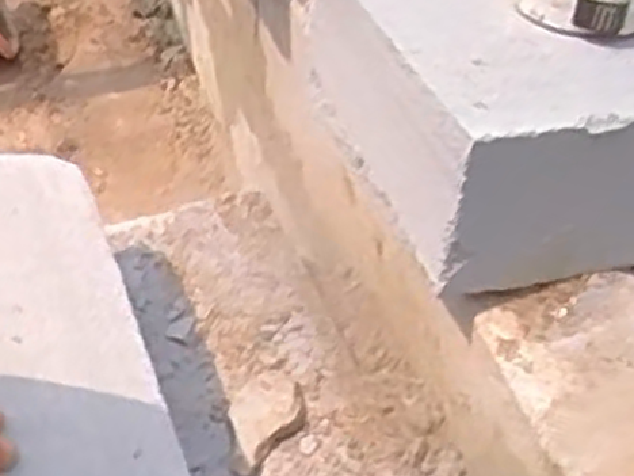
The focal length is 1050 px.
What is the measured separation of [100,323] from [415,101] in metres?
0.21

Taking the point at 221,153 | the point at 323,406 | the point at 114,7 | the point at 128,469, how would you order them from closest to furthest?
the point at 128,469 < the point at 323,406 < the point at 221,153 < the point at 114,7

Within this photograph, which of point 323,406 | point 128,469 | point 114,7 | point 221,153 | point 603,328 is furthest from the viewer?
point 114,7

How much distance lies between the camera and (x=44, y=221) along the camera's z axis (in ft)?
2.03

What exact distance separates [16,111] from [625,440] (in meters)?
1.15

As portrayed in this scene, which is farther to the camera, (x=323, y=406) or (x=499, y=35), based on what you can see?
(x=323, y=406)

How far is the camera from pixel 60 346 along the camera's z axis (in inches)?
21.23

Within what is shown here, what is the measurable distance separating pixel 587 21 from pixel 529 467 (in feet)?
0.79

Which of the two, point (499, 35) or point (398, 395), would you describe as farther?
point (398, 395)

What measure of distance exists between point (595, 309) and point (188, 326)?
0.909 feet

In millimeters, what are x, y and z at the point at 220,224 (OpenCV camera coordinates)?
(-73, -10, 790)

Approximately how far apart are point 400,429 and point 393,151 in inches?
7.24

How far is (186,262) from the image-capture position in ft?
2.47

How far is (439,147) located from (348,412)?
222 millimetres

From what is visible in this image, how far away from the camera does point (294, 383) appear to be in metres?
0.66

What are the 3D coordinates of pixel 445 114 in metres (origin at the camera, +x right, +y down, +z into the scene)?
(0.060, -0.057, 0.486)

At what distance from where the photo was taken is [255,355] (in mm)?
682

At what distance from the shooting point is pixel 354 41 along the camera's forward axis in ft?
1.82

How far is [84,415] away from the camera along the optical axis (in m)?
0.51

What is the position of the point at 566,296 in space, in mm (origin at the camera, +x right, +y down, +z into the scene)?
(134, 31, 560)

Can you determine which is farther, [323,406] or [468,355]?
[323,406]

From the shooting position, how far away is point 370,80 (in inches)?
21.65

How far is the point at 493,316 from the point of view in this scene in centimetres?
54.8
